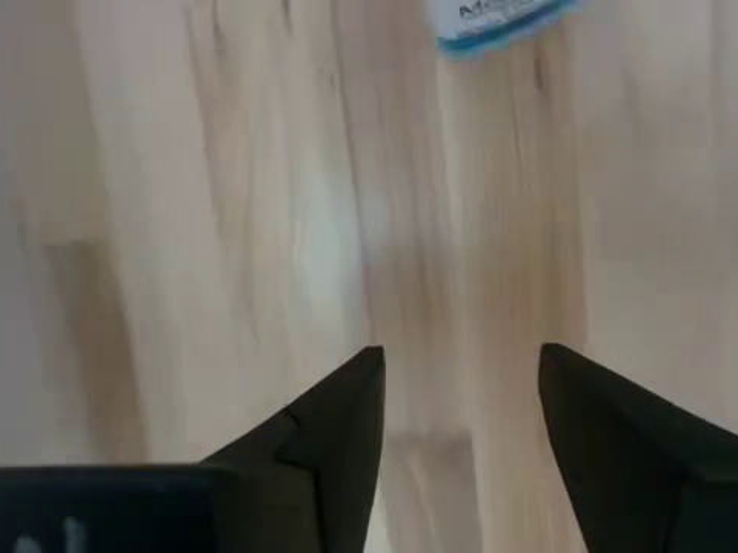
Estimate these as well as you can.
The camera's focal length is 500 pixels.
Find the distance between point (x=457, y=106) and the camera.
167 mm
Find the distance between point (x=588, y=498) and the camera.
79 mm
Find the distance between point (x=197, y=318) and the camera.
199 mm
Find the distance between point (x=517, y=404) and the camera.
175 mm
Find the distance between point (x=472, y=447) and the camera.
180 mm
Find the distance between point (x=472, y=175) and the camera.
169 mm
